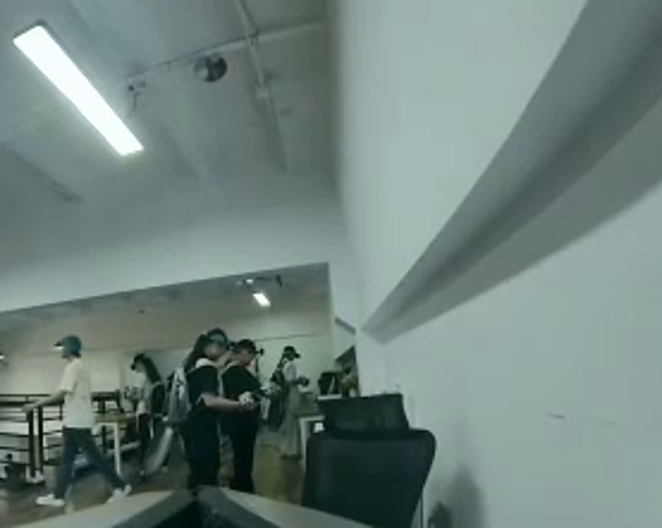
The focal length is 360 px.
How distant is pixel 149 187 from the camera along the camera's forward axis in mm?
3526

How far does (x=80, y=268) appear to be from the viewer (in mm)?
3263

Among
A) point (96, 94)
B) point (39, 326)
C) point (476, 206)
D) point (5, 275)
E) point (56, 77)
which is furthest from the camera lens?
point (39, 326)

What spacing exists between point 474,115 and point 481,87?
6.7cm

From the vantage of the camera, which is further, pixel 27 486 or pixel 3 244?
pixel 3 244

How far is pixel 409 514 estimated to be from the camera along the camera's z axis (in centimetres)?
107.9

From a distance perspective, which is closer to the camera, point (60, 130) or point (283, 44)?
point (283, 44)

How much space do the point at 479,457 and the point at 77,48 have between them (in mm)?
3093

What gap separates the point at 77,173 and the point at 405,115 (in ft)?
10.878

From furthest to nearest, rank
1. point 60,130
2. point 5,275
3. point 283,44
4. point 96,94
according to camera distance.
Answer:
point 5,275 > point 60,130 > point 283,44 > point 96,94

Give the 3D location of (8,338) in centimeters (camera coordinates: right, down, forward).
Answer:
(-462.6, 97.4, 377.6)

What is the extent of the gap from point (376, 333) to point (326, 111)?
1.789 metres

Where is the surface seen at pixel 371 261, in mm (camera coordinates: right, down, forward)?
(236, -15, 2192)

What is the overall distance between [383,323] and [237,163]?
2.034 metres

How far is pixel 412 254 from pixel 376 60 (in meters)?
0.713

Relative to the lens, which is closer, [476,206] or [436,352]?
[476,206]

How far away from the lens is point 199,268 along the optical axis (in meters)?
3.298

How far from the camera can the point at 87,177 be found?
313.9 cm

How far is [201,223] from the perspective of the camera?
11.249ft

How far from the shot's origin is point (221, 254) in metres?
3.339

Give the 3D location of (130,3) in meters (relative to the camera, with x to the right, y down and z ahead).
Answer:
(-0.966, -1.504, 1.612)

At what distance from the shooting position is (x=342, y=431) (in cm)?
137.5

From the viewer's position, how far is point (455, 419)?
143.9cm
